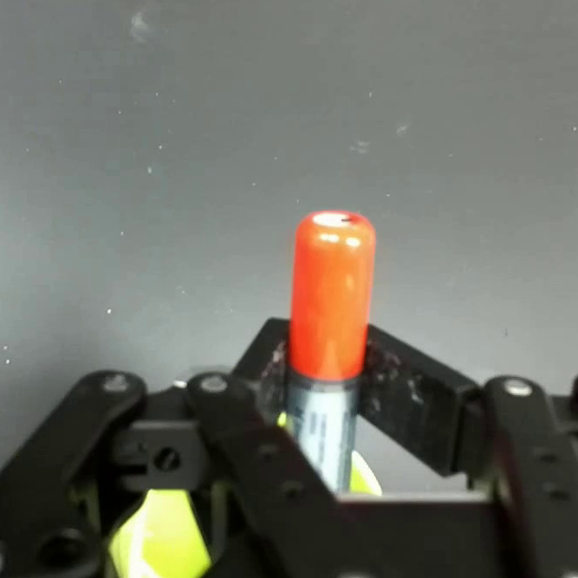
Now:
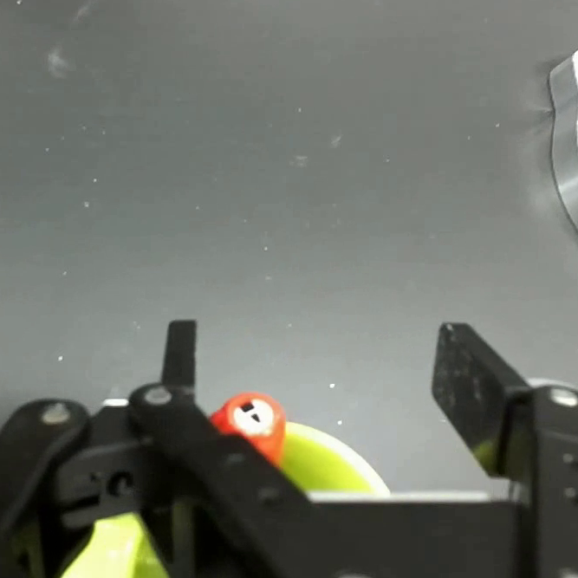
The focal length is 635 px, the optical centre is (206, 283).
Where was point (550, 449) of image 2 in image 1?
on the gripper
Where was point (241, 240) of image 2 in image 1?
[291, 220]
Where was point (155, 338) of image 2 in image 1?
[195, 305]
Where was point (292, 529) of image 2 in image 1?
on the gripper
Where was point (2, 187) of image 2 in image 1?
[74, 146]
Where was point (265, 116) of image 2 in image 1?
[335, 98]
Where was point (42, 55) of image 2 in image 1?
[126, 17]
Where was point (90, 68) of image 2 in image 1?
[170, 34]
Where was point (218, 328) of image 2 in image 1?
[257, 302]
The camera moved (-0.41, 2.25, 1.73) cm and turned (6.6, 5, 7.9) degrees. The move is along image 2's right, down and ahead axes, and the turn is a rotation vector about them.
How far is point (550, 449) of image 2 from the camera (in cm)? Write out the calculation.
Same point in image 1: it moves with the camera, so can't triangulate
Depth ~ 9.8 cm
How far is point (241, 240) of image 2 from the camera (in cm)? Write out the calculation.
Same point in image 1: (291, 220)
Lens distortion: small
Without the rotation = (291, 220) rotated by (-6.6, -5, -7.9) degrees = (231, 286)
Shift in y = 286 - 240 = 46 px
Pixels from centre = 286 - 283 = 3 px
Depth = (focal length * move down - pixels from centre * move ahead) / shift = (635 * 2.25 - 3 * 1.73) / 46 = (1428.75 - 5.19) / 46 = 1423.56 / 46 = 30.9 cm
